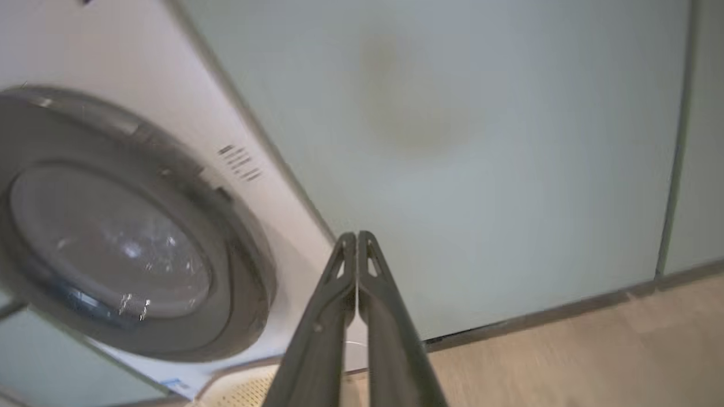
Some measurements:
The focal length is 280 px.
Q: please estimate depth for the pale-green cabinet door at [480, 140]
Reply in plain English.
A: Looking through the camera, the pale-green cabinet door at [480, 140] is about 12.4 inches away.
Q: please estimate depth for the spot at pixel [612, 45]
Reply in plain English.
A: Looking through the camera, the spot at pixel [612, 45] is about 10.5 inches away.
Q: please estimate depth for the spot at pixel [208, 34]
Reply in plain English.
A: Looking through the camera, the spot at pixel [208, 34] is about 9.6 inches away.
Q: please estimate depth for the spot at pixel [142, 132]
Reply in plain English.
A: Looking through the camera, the spot at pixel [142, 132] is about 10.9 inches away.
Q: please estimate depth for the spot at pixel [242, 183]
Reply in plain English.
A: Looking through the camera, the spot at pixel [242, 183] is about 13.0 inches away.
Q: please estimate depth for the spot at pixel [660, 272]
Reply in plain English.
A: Looking through the camera, the spot at pixel [660, 272] is about 18.2 inches away.
